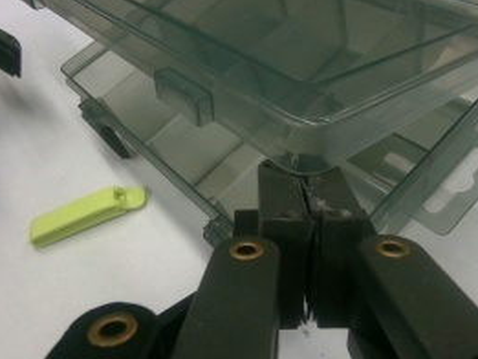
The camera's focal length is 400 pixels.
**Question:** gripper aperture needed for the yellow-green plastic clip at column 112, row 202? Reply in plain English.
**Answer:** 16 mm or so.

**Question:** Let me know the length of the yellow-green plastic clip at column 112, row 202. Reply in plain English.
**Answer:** It comes to about 63 mm.

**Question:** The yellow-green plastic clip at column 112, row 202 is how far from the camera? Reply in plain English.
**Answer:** The yellow-green plastic clip at column 112, row 202 sits about 201 mm away.

